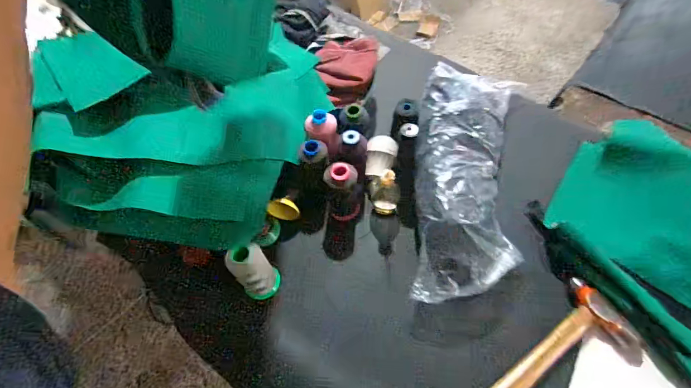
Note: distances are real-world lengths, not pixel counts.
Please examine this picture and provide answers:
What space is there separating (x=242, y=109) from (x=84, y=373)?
431mm

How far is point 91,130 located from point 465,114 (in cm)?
62.9

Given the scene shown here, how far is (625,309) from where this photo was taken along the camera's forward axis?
0.552 meters

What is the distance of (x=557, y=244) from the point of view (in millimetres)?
634

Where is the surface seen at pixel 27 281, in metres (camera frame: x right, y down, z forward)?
(-0.378, 0.104, 0.438)

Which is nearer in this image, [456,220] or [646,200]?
[456,220]

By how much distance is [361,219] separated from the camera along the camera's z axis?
0.689 m

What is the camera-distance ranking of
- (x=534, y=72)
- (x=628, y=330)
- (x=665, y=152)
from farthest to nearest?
(x=534, y=72) → (x=665, y=152) → (x=628, y=330)

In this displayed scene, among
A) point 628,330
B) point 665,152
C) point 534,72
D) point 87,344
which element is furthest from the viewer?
point 534,72

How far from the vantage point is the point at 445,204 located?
565 mm

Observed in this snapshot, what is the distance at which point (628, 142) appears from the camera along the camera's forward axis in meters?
0.676

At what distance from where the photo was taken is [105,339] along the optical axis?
0.491 m

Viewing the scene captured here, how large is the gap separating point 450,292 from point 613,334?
25.6cm

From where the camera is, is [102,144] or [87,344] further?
[102,144]

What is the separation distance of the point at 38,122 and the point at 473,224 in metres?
0.674

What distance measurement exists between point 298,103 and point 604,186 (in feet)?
1.961

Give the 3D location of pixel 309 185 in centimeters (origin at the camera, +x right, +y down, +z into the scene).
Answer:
(-6.6, -1.5, 67.9)

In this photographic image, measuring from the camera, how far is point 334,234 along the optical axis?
0.686 meters

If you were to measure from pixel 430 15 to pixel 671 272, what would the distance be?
2.142 m

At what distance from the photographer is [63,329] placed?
457mm

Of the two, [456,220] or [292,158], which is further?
[292,158]

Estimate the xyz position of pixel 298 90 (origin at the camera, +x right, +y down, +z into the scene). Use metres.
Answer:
(-0.088, -0.195, 0.689)

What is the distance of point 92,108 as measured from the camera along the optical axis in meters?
0.574
